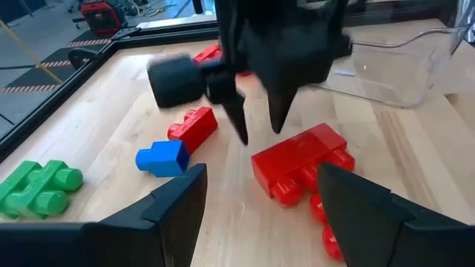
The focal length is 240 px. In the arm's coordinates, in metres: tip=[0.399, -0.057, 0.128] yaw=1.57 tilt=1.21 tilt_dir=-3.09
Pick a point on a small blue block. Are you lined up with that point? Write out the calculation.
Small blue block: pixel (164, 159)
Where the gripper would land if it went straight down: below the image
Error right in the image ≈ -0.108 m
Error up in the image ≈ 0.117 m
Image right, in the arm's axes = (cos(yaw), sin(yaw)) = (cos(1.57), sin(1.57)) = (0.001, 1.000)
Image up, in the arm's axes = (-sin(yaw), cos(yaw)) = (-1.000, 0.001)
Move = error right · image right + error up · image up = -0.108 · (0.001, 1.000) + 0.117 · (-1.000, 0.001) = (-0.117, -0.108) m
New position = tip + move = (0.399, -0.057) + (-0.117, -0.108) = (0.282, -0.165) m
Distance to move = √((-0.117)² + (-0.108)²) = 0.159 m
Lined up (within 0.02 m)? 0.159 ≥ 0.02, so no
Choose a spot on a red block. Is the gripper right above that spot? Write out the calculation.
Red block: pixel (198, 126)
Where the gripper would land if it went straight down: below the image
Error right in the image ≈ -0.077 m
Error up in the image ≈ 0.175 m
Image right, in the arm's axes = (cos(yaw), sin(yaw)) = (cos(1.57), sin(1.57)) = (0.001, 1.000)
Image up, in the arm's axes = (-sin(yaw), cos(yaw)) = (-1.000, 0.001)
Move = error right · image right + error up · image up = -0.077 · (0.001, 1.000) + 0.175 · (-1.000, 0.001) = (-0.175, -0.077) m
New position = tip + move = (0.399, -0.057) + (-0.175, -0.077) = (0.224, -0.134) m
Distance to move = √((-0.175)² + (-0.077)²) = 0.191 m
Lined up (within 0.02 m)? 0.191 ≥ 0.02, so no
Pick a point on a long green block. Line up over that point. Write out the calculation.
Long green block: pixel (35, 188)
Where the gripper would land if it went straight down: below the image
Error right in the image ≈ -0.259 m
Error up in the image ≈ 0.096 m
Image right, in the arm's axes = (cos(yaw), sin(yaw)) = (cos(1.57), sin(1.57)) = (0.001, 1.000)
Image up, in the arm's axes = (-sin(yaw), cos(yaw)) = (-1.000, 0.001)
Move = error right · image right + error up · image up = -0.259 · (0.001, 1.000) + 0.096 · (-1.000, 0.001) = (-0.096, -0.259) m
New position = tip + move = (0.399, -0.057) + (-0.096, -0.259) = (0.303, -0.316) m
Distance to move = √((-0.096)² + (-0.259)²) = 0.276 m
Already lined up (within 0.02 m)? 0.276 ≥ 0.02, so no
